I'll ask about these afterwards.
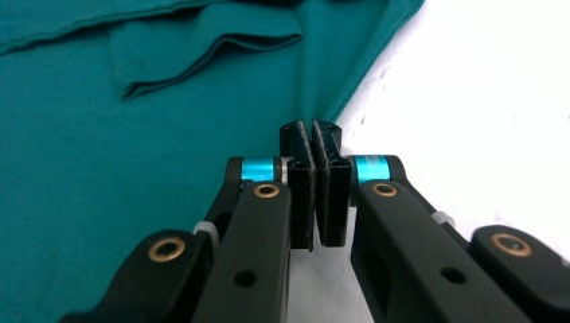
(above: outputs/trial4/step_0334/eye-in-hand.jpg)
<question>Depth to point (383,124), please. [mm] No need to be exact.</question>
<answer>122 millimeters.</answer>
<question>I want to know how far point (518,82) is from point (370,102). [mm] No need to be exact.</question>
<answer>62 millimeters.</answer>
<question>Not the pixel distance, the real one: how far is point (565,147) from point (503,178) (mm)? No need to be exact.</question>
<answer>27 millimeters.</answer>
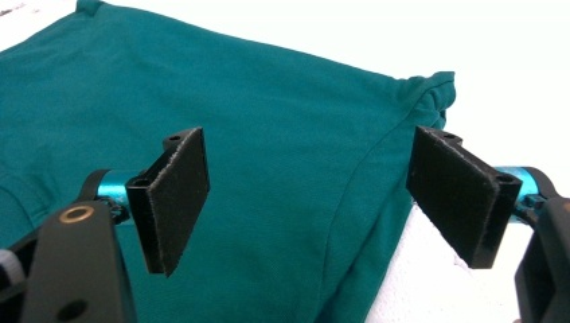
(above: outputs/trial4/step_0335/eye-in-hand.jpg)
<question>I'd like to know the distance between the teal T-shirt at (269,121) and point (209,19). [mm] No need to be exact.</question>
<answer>165 millimeters.</answer>
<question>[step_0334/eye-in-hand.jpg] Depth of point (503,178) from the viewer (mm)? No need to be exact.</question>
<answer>105 millimeters.</answer>
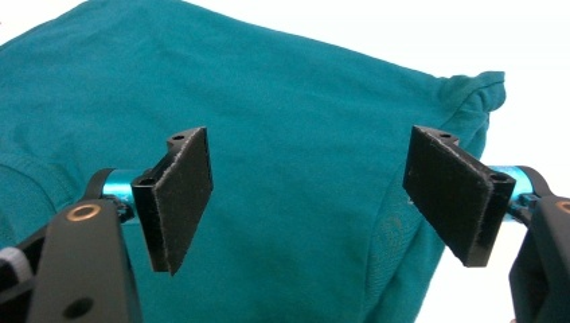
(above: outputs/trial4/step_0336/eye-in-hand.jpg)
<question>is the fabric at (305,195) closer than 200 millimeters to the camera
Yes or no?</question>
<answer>Yes.</answer>
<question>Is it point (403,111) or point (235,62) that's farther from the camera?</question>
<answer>Point (235,62).</answer>
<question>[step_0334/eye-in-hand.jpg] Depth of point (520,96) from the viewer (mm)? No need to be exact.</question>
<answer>120 millimeters.</answer>
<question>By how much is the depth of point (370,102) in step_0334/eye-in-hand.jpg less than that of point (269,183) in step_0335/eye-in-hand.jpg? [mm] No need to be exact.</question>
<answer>35 millimeters.</answer>
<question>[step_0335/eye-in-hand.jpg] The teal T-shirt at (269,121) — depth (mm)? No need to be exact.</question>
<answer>189 millimeters.</answer>
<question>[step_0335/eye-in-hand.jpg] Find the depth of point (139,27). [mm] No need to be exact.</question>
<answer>278 millimeters.</answer>
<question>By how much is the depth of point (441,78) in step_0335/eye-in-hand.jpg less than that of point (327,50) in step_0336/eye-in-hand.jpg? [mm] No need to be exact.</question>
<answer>45 millimeters.</answer>
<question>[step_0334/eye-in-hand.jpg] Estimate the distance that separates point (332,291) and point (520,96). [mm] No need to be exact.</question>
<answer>110 millimeters.</answer>
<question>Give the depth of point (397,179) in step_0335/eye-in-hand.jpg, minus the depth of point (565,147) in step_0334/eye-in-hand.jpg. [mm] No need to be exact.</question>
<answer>50 millimeters.</answer>
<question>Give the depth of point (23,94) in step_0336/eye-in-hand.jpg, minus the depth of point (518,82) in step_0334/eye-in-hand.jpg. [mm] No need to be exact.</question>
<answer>95 millimeters.</answer>
